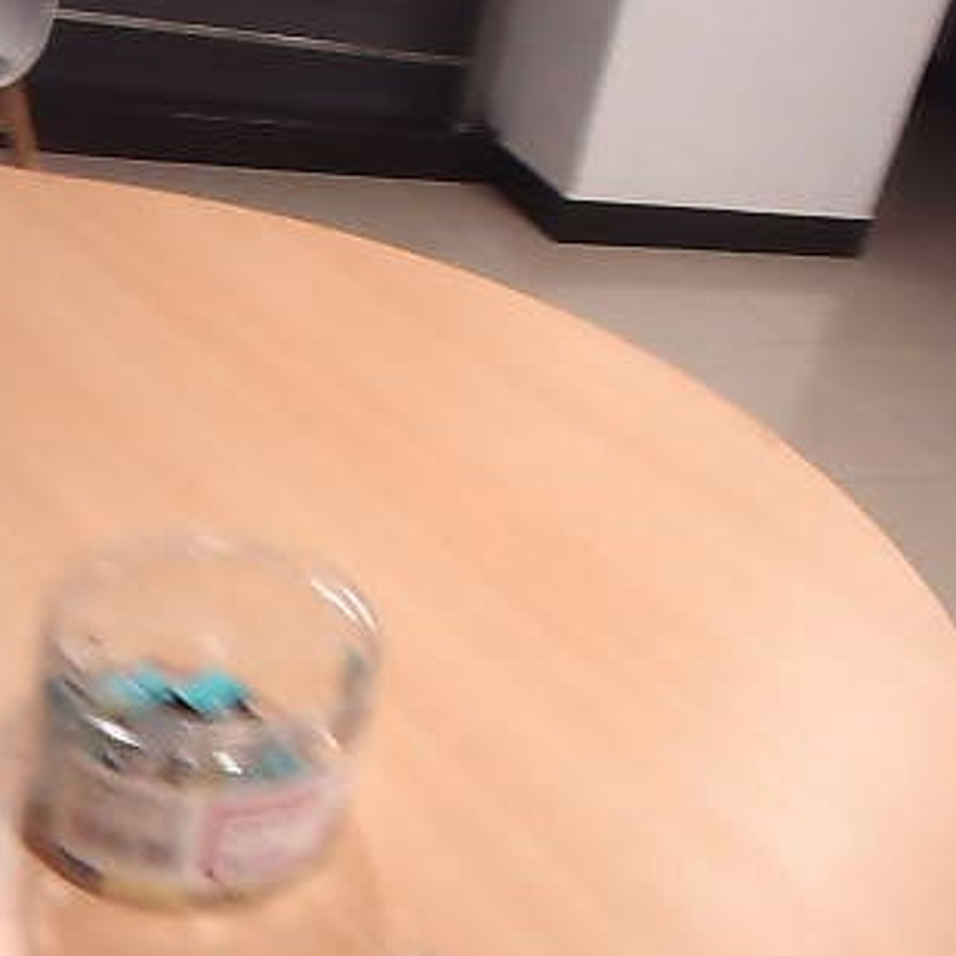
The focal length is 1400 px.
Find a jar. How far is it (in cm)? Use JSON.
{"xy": [208, 661], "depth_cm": 50.5}
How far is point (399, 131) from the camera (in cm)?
368.7
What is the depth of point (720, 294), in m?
3.441
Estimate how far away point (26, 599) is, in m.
0.522
